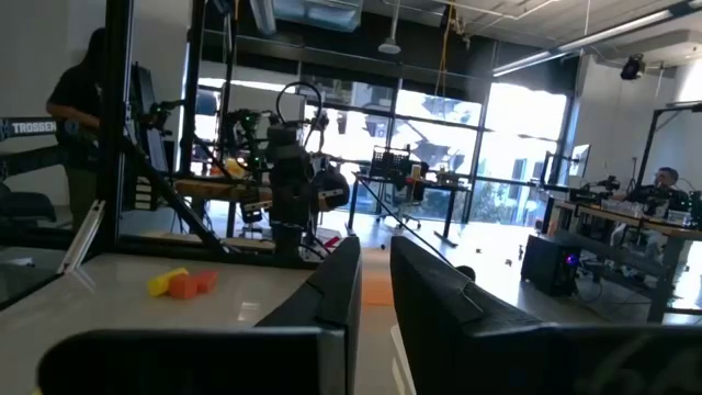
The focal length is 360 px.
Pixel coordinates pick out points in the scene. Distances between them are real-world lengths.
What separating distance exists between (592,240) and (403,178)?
195.5 centimetres

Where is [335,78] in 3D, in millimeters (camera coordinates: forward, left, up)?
(4477, 171, 1454)

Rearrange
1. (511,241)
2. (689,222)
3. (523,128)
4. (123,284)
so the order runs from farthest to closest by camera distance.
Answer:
(523,128) > (511,241) > (689,222) > (123,284)

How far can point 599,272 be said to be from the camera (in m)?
3.227

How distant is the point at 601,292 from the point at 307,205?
3.522 meters

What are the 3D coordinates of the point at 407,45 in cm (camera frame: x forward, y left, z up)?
(452.8, -74.5, 189.3)

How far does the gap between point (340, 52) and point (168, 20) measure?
6.305ft

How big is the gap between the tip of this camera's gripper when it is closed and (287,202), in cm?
50.8

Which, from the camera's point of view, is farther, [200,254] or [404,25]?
[404,25]

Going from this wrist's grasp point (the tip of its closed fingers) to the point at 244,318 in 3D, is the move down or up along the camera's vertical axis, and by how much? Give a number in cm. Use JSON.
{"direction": "down", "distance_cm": 16.4}

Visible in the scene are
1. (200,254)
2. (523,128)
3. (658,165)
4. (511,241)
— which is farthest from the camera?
(523,128)

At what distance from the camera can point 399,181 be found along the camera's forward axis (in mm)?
4197

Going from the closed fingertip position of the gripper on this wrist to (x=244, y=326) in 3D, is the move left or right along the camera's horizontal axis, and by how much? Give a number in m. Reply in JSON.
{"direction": "left", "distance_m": 0.158}

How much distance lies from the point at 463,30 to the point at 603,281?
10.746 feet

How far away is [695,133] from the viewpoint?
3263 mm

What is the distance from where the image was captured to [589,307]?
2875 millimetres

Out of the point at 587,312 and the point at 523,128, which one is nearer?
the point at 587,312

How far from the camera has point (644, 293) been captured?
8.931 ft

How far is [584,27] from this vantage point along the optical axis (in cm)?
406.5

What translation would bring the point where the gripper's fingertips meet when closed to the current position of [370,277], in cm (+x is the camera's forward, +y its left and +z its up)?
(51.0, -2.6, -12.4)

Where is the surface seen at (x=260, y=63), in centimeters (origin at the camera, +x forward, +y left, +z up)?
(433.2, 107.2, 159.7)

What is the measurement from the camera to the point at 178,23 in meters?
3.484

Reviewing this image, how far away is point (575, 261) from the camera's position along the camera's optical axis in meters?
3.121

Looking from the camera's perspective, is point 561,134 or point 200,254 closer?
point 200,254

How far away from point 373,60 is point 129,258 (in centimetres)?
427.2

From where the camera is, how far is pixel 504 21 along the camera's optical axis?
4.181 m

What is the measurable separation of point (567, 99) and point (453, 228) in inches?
92.28
